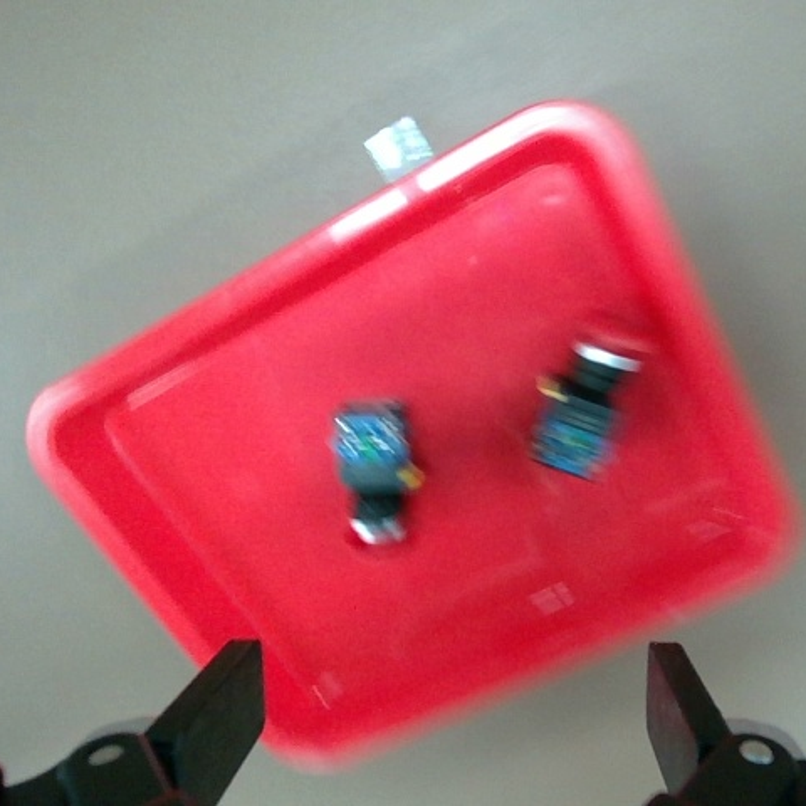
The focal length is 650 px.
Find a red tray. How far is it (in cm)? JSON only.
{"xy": [175, 554], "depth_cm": 36.7}
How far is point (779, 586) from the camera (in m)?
0.38
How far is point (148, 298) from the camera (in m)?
0.33
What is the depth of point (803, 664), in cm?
39.7
